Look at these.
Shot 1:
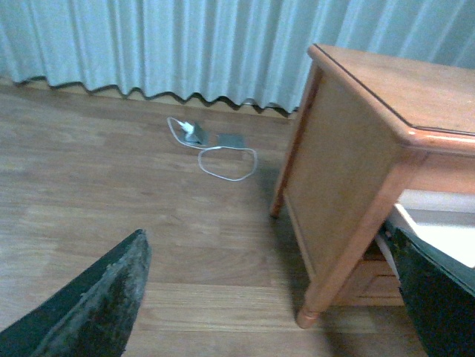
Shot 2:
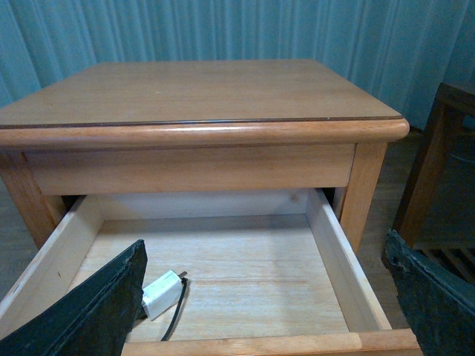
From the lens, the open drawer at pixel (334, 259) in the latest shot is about 0.347 m away.
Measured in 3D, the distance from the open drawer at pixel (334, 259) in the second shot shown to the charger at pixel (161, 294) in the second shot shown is 0.200 m.
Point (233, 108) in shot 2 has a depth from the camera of 0.341 m.
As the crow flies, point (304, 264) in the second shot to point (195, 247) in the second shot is 0.150 m.
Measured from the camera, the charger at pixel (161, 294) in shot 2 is 0.315 m away.
